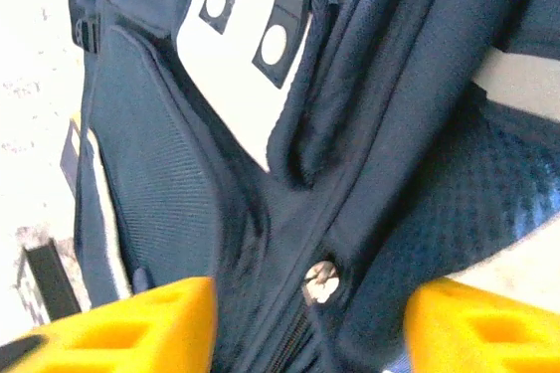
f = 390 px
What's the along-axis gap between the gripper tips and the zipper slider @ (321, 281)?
10 millimeters more.
